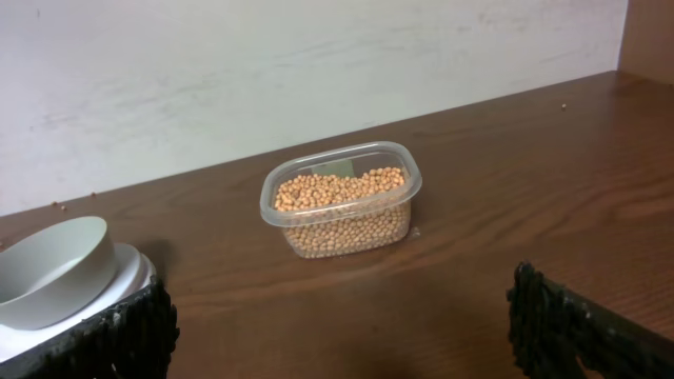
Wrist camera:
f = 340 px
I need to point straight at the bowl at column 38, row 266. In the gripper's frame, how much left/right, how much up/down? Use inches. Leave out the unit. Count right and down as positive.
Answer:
(-12.1, 5.9)
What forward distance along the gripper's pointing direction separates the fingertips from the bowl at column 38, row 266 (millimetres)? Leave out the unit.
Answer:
211
